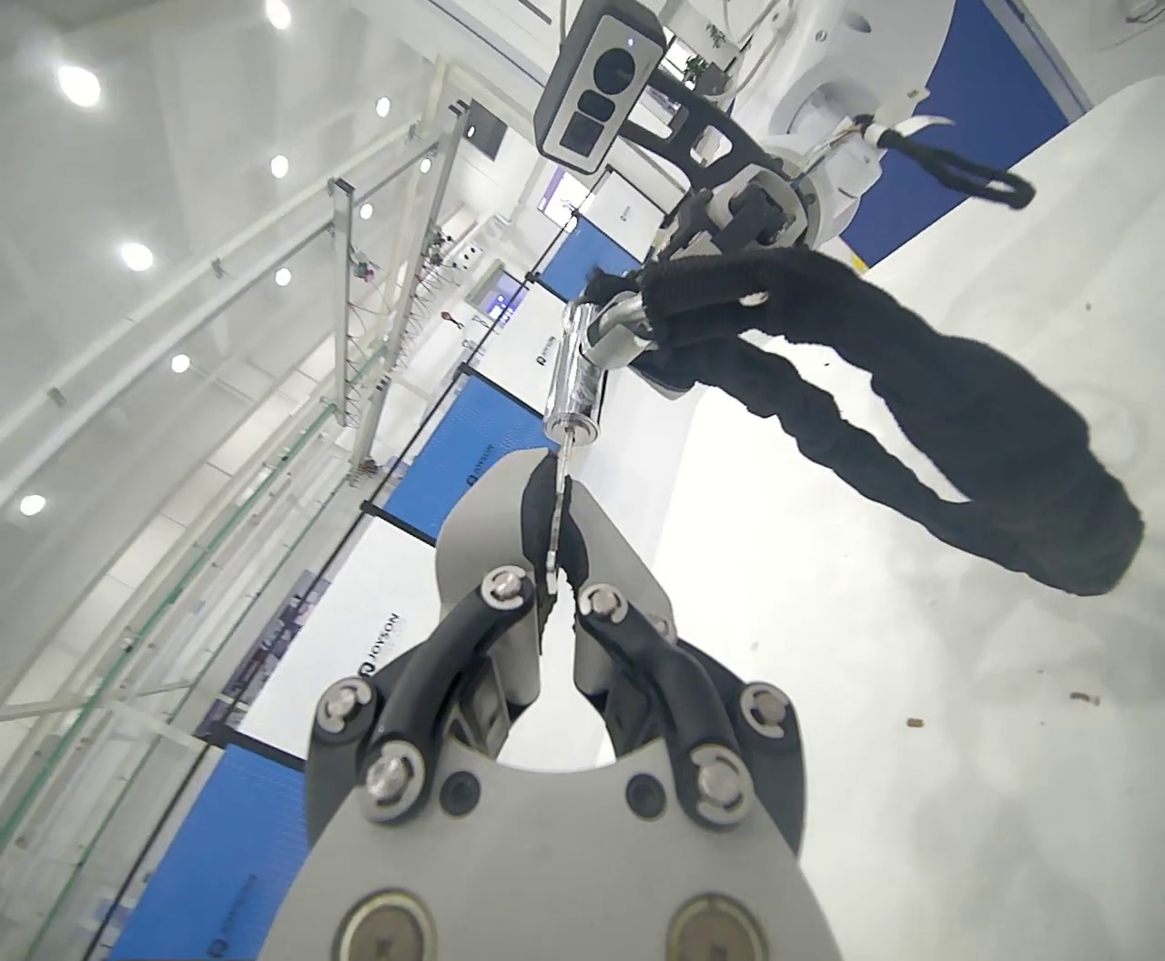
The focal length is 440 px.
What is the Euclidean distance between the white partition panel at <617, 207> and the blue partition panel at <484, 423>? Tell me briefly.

Roughly 138 inches.

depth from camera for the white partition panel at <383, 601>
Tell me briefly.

Estimated at 106 inches.

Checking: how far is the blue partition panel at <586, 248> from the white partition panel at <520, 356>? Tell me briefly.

Looks like 70 inches.

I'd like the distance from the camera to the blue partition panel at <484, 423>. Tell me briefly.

Roughly 138 inches from the viewpoint.

